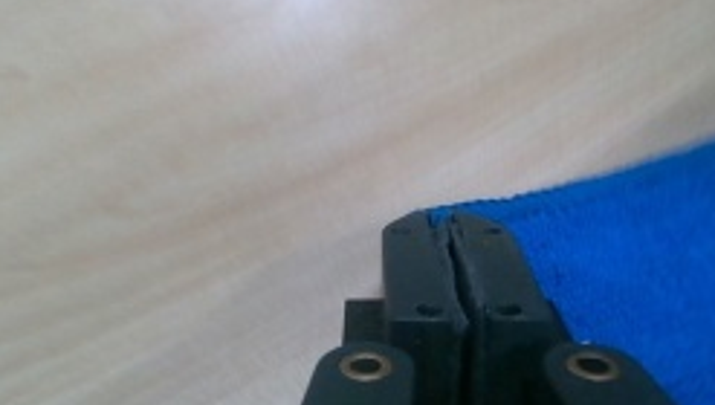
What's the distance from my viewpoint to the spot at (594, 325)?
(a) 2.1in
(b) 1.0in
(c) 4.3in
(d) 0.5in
(c)
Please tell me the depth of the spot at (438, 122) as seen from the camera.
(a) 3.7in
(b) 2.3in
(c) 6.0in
(c)
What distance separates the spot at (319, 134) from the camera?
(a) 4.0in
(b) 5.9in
(b)
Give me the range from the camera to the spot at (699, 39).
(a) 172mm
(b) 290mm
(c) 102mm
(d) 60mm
(a)
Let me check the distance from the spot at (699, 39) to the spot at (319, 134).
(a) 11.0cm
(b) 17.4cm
(a)
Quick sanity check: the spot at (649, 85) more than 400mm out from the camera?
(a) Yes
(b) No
(b)
